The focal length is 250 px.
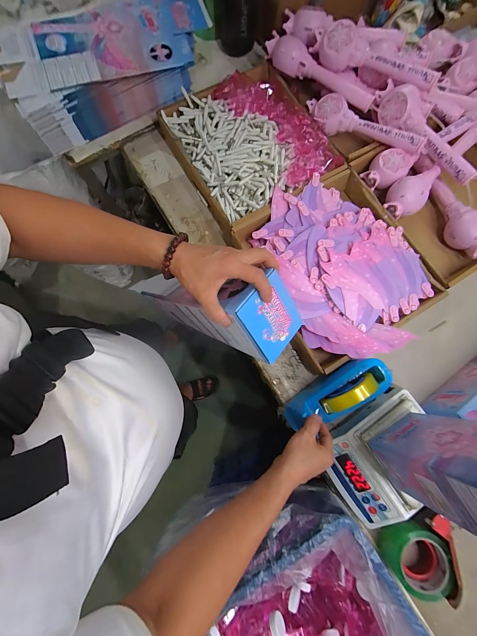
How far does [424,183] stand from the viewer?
600 millimetres

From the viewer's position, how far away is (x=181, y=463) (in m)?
1.13

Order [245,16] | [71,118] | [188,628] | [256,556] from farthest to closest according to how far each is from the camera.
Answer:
[245,16] → [71,118] → [256,556] → [188,628]

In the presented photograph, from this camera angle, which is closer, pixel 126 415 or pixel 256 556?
pixel 126 415

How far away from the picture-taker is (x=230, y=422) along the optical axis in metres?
1.19

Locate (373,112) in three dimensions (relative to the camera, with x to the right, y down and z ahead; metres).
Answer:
(0.356, -0.539, 0.659)

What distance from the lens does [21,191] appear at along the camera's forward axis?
0.890 feet

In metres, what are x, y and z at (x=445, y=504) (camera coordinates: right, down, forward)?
(0.271, 0.244, 0.328)

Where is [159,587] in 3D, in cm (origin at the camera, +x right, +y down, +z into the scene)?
(-8.5, 29.0, 27.0)

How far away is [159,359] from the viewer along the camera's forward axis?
39.8cm

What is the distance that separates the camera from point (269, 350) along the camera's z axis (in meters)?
0.34

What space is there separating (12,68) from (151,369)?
759 millimetres

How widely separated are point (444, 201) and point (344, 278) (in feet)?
1.24

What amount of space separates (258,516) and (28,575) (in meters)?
0.25

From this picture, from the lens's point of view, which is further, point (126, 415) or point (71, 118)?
point (71, 118)

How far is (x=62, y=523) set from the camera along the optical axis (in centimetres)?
17.2

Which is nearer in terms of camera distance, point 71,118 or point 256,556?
point 256,556

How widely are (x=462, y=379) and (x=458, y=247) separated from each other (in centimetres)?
32.0

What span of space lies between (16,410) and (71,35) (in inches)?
33.52

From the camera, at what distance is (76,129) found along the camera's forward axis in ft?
2.04

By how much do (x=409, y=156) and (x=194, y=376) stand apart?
3.684ft

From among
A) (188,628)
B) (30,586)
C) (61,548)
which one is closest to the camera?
(30,586)

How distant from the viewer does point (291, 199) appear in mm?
589
